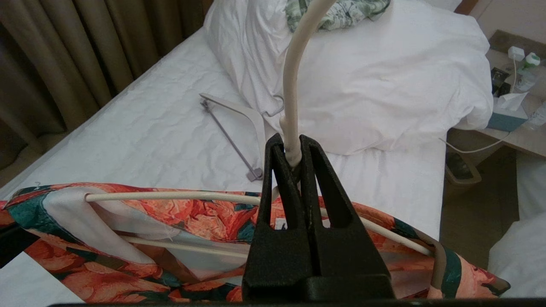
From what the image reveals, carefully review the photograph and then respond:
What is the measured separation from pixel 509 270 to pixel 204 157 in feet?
3.544

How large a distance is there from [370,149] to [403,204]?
0.226m

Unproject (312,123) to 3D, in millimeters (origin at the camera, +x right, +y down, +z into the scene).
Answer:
(128, -102, 910)

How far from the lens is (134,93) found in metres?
1.022

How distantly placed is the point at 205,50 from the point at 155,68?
0.753 ft

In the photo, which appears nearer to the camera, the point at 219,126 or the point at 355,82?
the point at 355,82

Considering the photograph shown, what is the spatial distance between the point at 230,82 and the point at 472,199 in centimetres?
150.1

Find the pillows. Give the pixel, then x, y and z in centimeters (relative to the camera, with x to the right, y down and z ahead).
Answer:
(384, 76), at (34.1, -24.1, 85.2)

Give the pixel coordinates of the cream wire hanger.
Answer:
[170,196]

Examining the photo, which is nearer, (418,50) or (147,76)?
(418,50)

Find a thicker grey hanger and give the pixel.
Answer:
(239, 124)

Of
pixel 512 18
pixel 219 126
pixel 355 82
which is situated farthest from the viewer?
pixel 512 18

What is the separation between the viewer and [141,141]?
905 mm

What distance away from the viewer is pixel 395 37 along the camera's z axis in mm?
847

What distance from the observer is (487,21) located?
130.3 cm

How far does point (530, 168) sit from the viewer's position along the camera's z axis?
1297mm

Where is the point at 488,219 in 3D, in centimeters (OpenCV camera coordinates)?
(118.7, 36.2, 150.7)

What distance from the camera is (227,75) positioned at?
113.2cm

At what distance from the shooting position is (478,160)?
1.392 m

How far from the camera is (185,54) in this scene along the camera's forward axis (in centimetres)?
118.4
